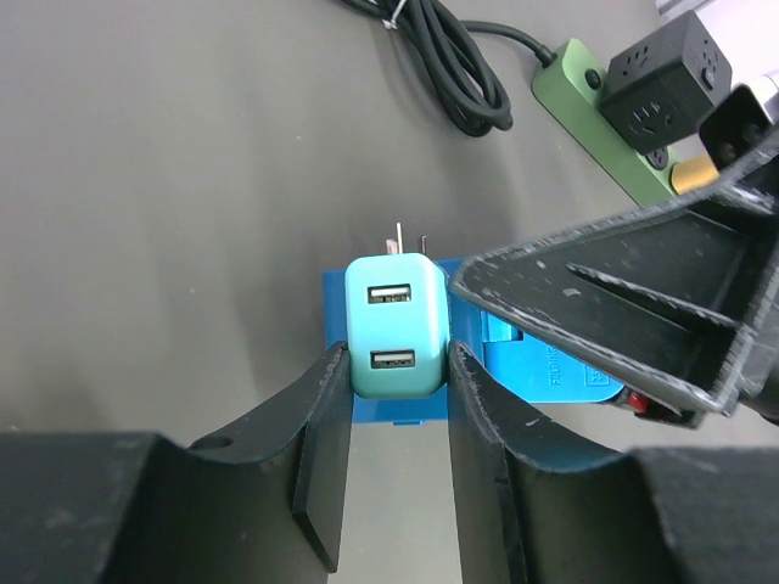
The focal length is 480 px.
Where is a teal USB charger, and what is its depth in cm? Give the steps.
Location: (396, 292)
Endpoints: (393, 255), (403, 397)
Apparent size = √((403 − 393)² + (397 − 255)²) = 142 px
Actual size ≈ 3.9 cm
Distance = focal length × actual size / apparent size = 480 × 3.9 / 142 = 13.2 cm
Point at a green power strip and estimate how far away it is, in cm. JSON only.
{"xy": [561, 88], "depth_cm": 34.5}
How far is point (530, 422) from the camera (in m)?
0.084
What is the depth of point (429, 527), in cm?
23.6
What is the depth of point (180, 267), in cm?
19.8
